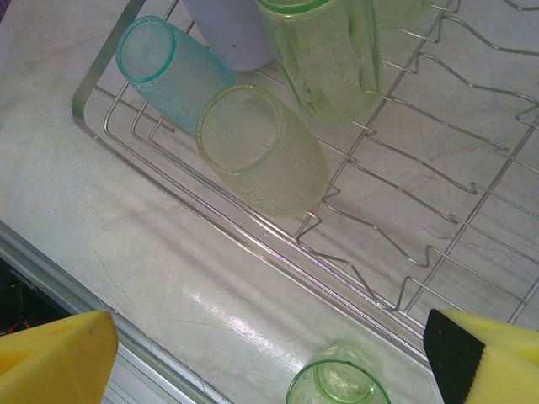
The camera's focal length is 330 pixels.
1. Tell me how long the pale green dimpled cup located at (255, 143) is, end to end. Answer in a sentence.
The estimate for the length of the pale green dimpled cup located at (255, 143) is 9.9 cm.
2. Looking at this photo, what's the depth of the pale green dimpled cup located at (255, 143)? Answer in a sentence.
From the viewpoint of this photo, the pale green dimpled cup located at (255, 143) is 19.4 cm away.
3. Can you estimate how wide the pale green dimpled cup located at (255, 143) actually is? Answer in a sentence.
Measured across, the pale green dimpled cup located at (255, 143) comes to 6.1 cm.
